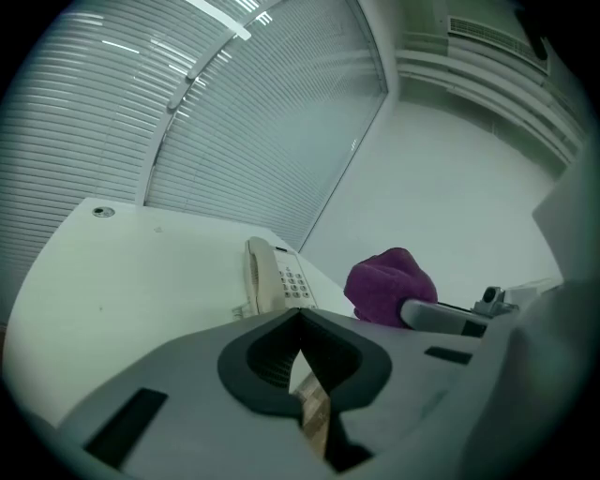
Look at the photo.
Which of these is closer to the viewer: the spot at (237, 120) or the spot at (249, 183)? spot at (237, 120)
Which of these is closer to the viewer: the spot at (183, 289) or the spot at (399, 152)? spot at (183, 289)
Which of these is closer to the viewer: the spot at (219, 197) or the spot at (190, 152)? spot at (190, 152)
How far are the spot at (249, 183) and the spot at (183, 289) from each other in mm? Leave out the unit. 539
